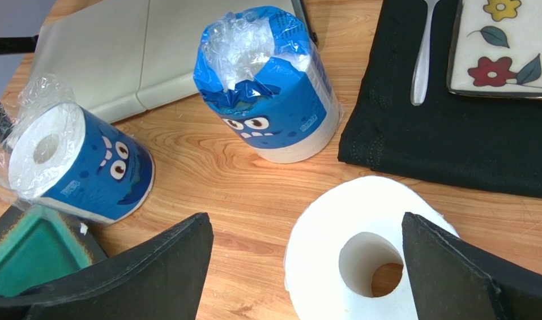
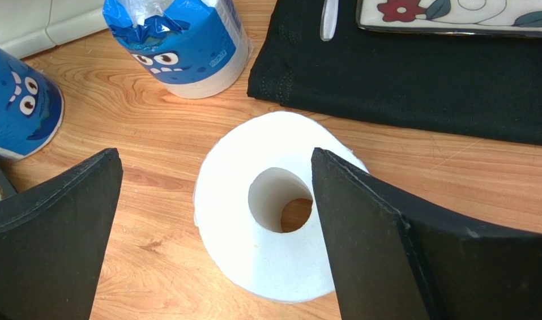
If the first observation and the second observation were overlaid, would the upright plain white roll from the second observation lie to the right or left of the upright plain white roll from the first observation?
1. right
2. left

2

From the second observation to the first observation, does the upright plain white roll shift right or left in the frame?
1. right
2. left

1

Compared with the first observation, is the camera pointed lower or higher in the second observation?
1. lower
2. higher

1

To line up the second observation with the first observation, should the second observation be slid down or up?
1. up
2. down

2

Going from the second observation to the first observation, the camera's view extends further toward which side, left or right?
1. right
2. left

2

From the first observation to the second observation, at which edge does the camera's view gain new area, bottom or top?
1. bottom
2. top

1

